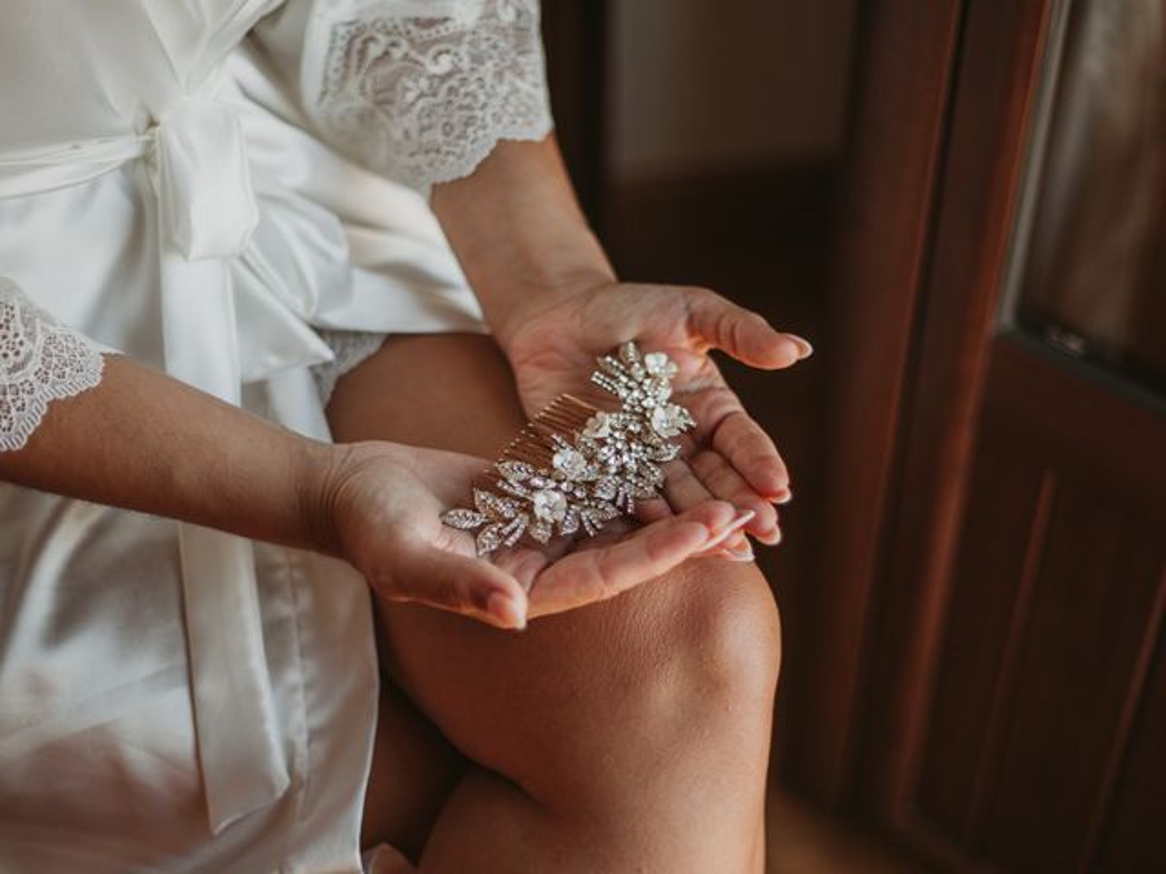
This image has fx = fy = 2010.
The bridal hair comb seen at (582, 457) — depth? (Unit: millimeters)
~778 millimeters
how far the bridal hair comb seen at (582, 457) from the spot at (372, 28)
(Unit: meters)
~0.228 meters
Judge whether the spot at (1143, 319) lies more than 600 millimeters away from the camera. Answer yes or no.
yes
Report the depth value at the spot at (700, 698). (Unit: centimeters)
~74.6 centimeters
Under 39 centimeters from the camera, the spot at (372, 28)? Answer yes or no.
no
